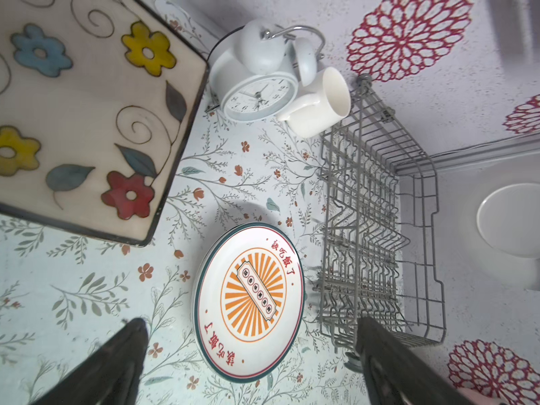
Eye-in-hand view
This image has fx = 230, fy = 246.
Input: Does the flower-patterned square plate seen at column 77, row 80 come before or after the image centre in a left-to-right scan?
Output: before
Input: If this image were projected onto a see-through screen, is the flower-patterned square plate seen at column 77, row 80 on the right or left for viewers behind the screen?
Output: right
